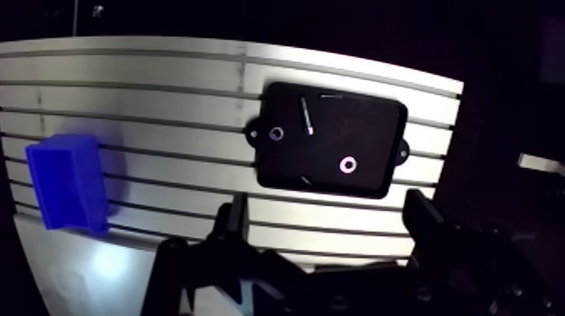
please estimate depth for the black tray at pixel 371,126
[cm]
Around 44.3 centimeters

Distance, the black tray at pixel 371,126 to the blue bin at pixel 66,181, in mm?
Around 506 millimeters

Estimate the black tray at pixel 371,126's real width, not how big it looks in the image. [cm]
Around 15.1 centimeters

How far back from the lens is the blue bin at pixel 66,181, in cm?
Around 48.1 centimeters

